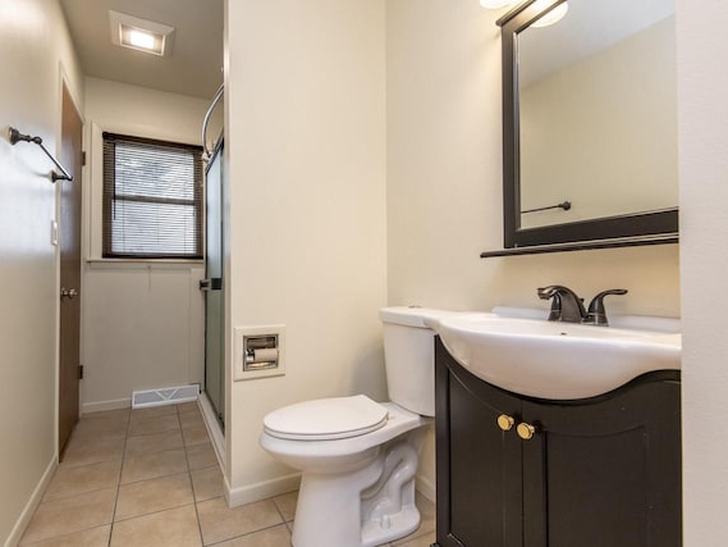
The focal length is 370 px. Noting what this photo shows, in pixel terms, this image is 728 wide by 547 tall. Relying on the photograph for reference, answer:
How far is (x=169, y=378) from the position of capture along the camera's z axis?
2781 millimetres

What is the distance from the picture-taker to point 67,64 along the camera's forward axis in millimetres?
2067

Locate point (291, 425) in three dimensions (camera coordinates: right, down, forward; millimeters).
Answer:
(-237, 491, 1196)

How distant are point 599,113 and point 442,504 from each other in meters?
1.19

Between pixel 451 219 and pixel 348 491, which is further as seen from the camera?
pixel 451 219

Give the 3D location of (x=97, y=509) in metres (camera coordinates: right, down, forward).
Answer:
(-1.09, 0.96, 1.48)

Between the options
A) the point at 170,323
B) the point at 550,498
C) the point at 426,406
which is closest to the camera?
the point at 550,498

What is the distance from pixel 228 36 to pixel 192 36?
968 mm

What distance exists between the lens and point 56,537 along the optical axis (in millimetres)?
1306

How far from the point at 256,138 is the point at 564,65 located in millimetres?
1145

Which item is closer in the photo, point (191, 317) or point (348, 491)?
point (348, 491)

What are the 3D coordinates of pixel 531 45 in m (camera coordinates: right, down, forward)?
(0.52, -0.72, 1.20)

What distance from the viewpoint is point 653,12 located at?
0.93 meters

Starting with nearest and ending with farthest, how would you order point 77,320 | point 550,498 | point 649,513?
point 649,513
point 550,498
point 77,320

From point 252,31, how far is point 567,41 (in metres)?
1.21

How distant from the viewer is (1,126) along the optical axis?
1168 millimetres

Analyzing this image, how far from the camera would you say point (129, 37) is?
2217 millimetres

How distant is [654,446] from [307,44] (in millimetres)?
1861

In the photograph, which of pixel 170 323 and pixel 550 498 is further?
pixel 170 323

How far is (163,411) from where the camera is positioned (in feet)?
8.41

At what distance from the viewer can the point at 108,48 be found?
7.54ft

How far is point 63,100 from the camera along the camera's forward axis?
1.98 meters

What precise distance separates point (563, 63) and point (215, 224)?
1992mm
